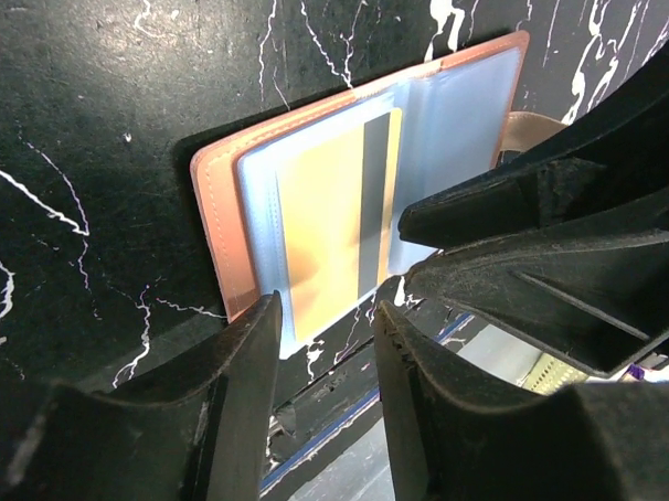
Is pixel (397, 439) set back farther from the camera than pixel (471, 31)?
Answer:
No
Of pixel (189, 104) and pixel (457, 191), which lies nearer to the camera?
Answer:
Pixel (189, 104)
I want to know how far pixel (125, 202) is from the camera. Use inches. Roughly is fine.
Answer:
4 inches
What's the distance from my viewpoint to pixel (229, 348)? Use inches. Roughly is fine.
Answer:
4 inches
